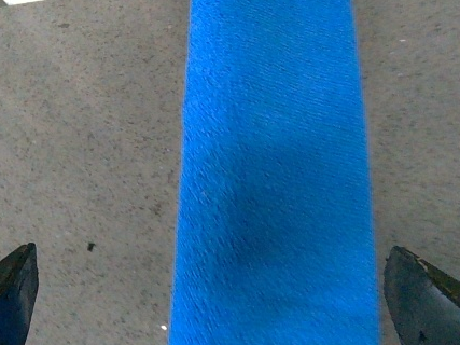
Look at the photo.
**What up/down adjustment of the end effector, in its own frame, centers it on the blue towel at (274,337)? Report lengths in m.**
0.071 meters down.

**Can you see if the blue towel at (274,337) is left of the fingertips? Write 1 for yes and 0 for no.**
0

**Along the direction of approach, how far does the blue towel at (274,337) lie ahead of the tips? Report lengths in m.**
0.036 meters.

